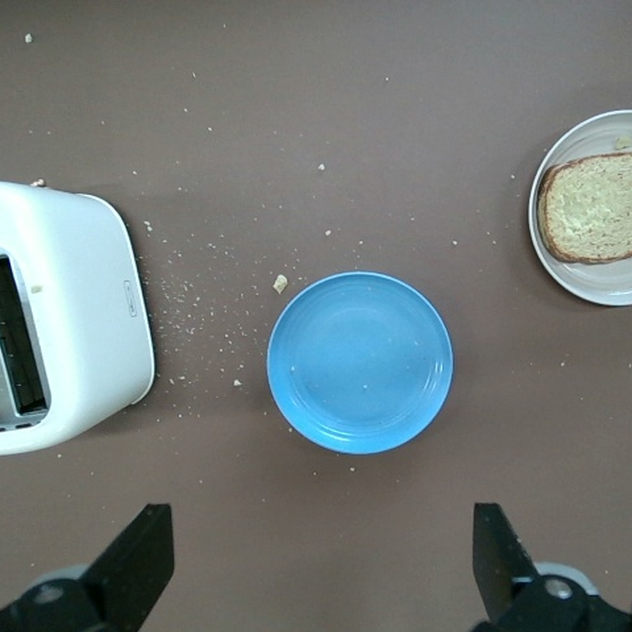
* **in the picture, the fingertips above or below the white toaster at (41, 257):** below
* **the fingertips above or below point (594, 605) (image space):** above
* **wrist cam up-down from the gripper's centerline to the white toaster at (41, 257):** 9 centimeters up
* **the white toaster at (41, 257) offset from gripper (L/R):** 24 centimeters left
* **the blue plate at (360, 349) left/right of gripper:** right
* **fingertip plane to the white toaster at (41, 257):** 24 centimeters
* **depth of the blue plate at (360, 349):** 56 centimeters
